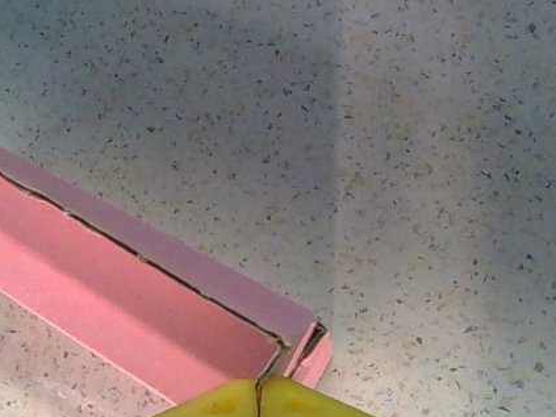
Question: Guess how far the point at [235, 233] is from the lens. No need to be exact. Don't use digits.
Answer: Twenty-four centimetres.

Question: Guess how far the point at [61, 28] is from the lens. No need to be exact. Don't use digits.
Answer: Twenty-eight centimetres.

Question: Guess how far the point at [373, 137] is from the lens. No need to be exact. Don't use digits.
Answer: Twenty-four centimetres.

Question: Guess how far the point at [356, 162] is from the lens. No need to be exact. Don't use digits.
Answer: Twenty-four centimetres.

